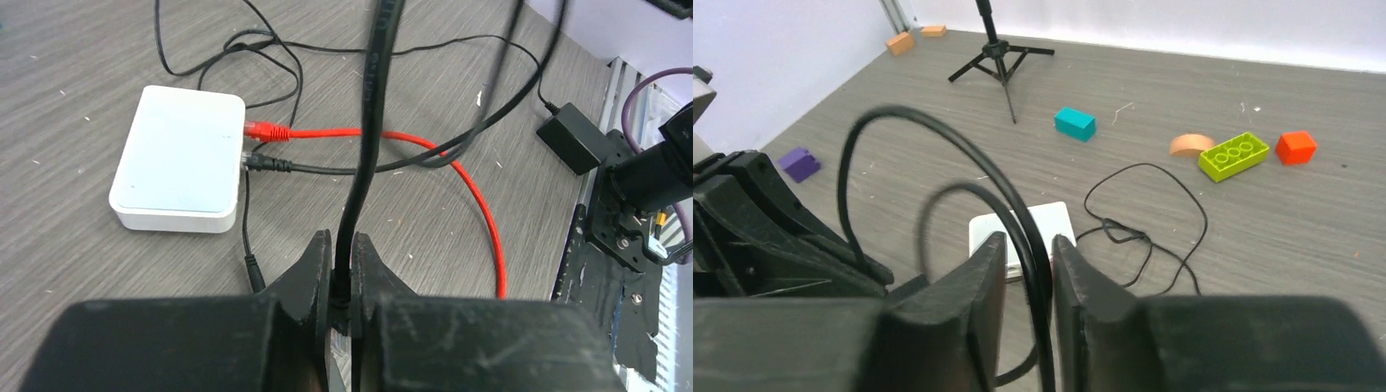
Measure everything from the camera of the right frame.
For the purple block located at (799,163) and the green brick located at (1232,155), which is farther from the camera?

The farther one is the purple block.

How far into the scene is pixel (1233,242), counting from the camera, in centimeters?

The depth is 34.1cm.

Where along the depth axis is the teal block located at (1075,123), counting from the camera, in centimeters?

Close to 45.3cm.

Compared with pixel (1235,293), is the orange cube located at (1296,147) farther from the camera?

Yes

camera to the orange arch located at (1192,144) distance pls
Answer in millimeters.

409mm or so.

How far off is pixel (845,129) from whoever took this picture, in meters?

Around 0.589m.

